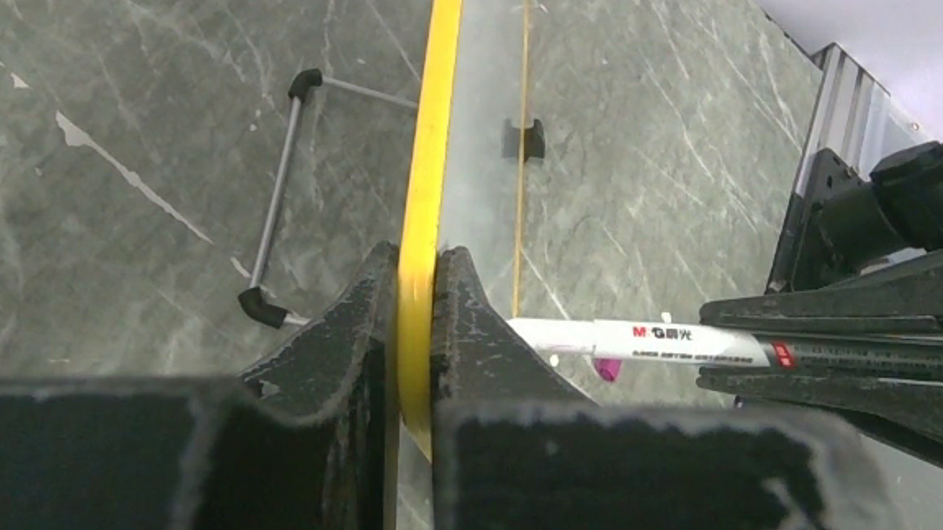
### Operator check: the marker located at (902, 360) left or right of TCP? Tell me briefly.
The marker located at (902, 360) lies to the gripper's right.

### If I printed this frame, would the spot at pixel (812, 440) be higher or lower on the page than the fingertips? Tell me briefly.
The spot at pixel (812, 440) is lower in the frame.

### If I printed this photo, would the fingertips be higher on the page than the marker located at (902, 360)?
Yes.

